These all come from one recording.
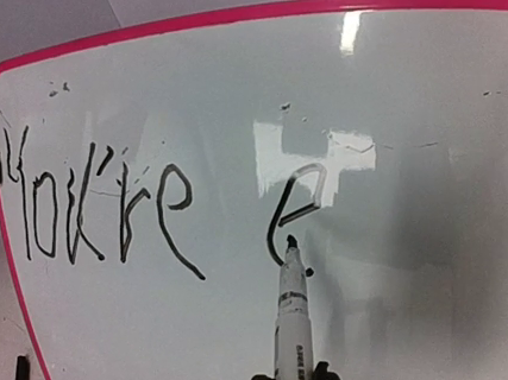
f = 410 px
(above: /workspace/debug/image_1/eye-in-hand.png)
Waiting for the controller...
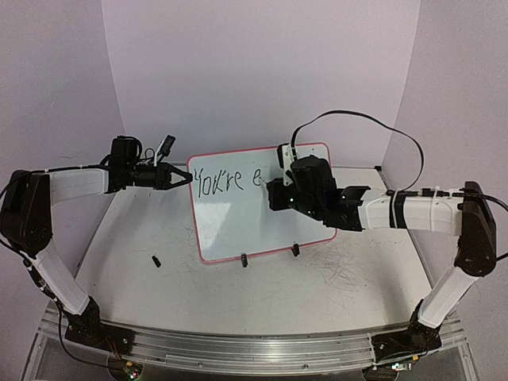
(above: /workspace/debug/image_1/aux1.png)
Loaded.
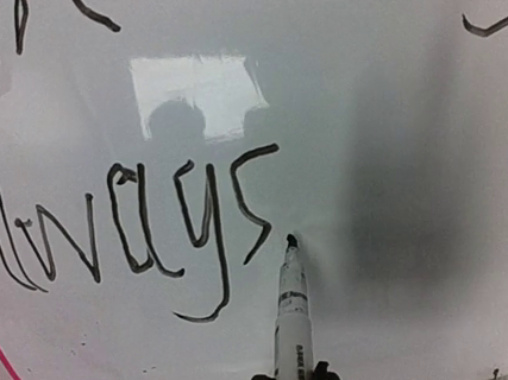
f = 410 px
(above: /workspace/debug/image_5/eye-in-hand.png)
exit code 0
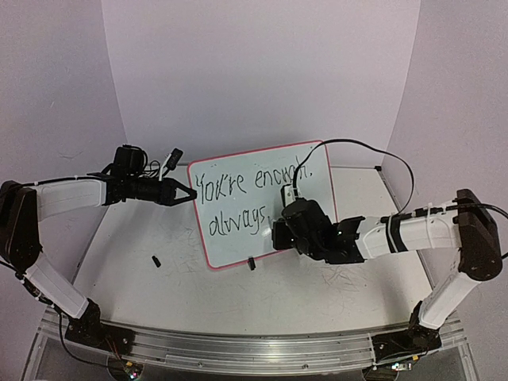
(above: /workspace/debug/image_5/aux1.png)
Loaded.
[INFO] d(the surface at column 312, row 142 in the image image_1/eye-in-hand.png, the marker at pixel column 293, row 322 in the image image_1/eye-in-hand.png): 0.07 meters
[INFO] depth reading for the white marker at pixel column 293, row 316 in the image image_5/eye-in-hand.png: 0.11 meters
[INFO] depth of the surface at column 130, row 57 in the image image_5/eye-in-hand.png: 0.13 meters
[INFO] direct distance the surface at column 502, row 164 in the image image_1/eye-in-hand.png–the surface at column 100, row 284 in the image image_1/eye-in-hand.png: 0.19 meters
